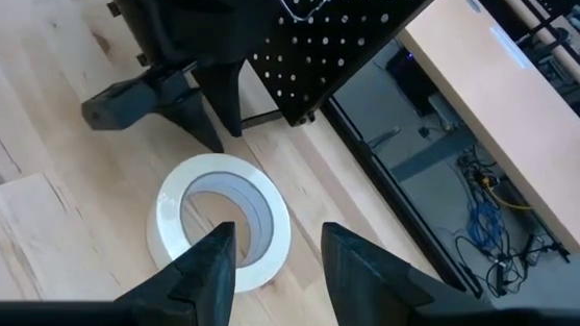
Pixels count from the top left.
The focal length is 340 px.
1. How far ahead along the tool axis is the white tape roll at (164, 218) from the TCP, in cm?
12.0
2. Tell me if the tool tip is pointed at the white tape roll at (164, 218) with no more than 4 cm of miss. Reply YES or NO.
NO.
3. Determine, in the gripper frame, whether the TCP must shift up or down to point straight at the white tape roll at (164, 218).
down
